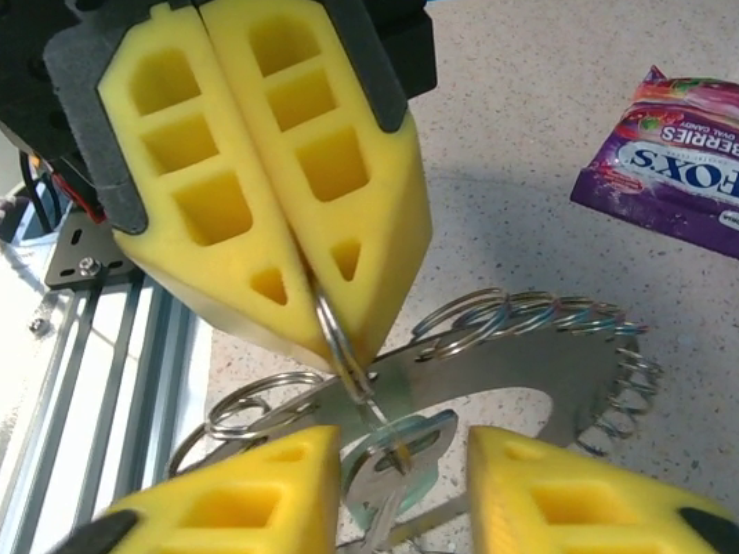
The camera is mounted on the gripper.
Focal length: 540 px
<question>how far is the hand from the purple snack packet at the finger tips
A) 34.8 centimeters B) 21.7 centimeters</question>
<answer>A</answer>
